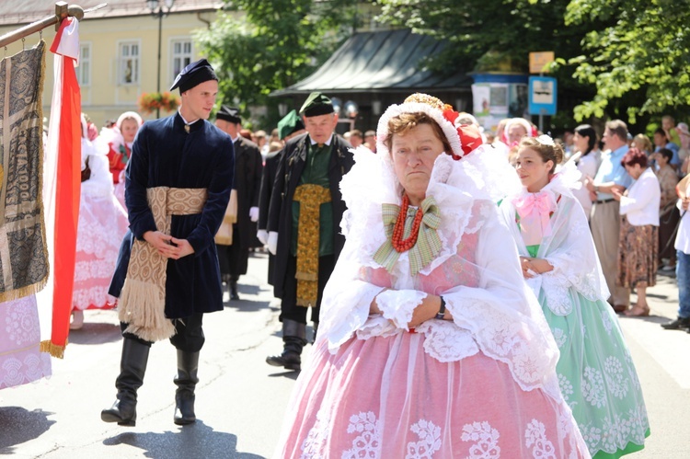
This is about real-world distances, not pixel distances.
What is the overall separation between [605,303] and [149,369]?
11.8ft

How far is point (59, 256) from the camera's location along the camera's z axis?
5.51m

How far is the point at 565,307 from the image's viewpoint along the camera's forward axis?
5.48 metres

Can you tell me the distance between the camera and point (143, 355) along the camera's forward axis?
589 centimetres

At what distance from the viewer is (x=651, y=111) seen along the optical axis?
45.2 ft

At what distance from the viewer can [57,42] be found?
17.5 ft

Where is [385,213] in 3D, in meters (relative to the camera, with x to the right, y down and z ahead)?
(0.15, -0.06, 3.95)

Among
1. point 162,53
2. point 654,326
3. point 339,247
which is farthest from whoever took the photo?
point 162,53

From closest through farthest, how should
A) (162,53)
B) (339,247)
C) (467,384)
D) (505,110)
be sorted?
1. (467,384)
2. (339,247)
3. (505,110)
4. (162,53)

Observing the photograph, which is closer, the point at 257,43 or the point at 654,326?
the point at 654,326

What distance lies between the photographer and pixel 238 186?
11930mm

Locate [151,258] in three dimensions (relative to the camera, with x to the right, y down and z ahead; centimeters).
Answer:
(-110, 16, 586)

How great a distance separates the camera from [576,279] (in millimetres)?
5566

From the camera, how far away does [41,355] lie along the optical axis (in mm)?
6121

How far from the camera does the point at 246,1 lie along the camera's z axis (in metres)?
34.1

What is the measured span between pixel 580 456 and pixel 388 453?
78 cm

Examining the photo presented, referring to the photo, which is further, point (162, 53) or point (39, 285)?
point (162, 53)

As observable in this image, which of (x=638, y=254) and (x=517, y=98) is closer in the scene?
(x=638, y=254)

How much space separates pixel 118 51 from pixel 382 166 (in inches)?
1477

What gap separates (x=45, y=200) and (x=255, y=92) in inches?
1169

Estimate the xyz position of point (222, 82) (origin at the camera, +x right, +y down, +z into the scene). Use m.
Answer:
(-4.10, -4.92, 34.53)

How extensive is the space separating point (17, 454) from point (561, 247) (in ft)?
10.2

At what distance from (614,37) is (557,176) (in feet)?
31.8
